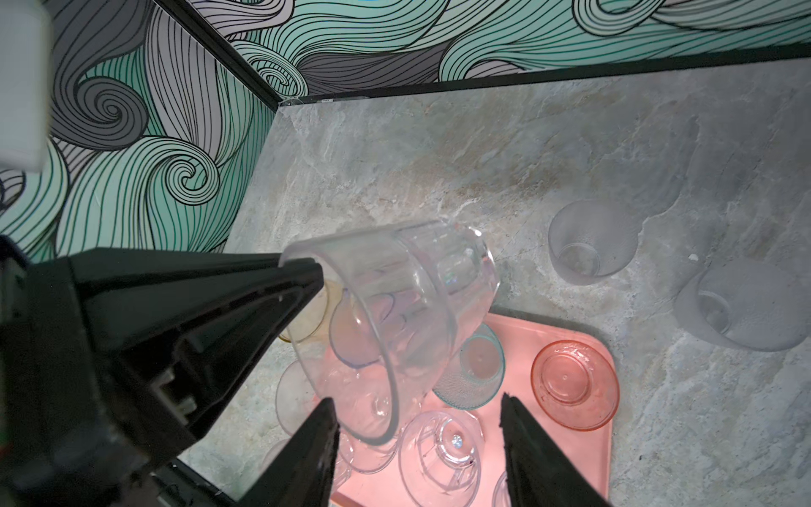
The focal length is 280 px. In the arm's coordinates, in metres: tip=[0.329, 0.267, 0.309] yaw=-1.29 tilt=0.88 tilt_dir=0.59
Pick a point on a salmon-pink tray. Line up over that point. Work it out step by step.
Salmon-pink tray: at (525, 336)
Where the gripper would land: (485, 384)
Error right in the picture ≈ 0.040 m
Error up in the picture ≈ 0.048 m
Picture right, in the arm's axes = (cos(yaw), sin(yaw)) = (cos(-1.29), sin(-1.29)) = (0.277, -0.961)
Picture up, in the arm's axes = (-sin(yaw), cos(yaw)) = (0.961, 0.277)
Move = error right * picture right + error up * picture up = 0.040 * (0.277, -0.961) + 0.048 * (0.961, 0.277) = (0.057, -0.025) m
New position = tip + move = (0.329, 0.267) + (0.057, -0.025) = (0.386, 0.242) m
Length of the move = sqrt(0.057^2 + (-0.025)^2) = 0.062 m
Lined up before moving (within 0.02 m)? 0.062 >= 0.02, so no
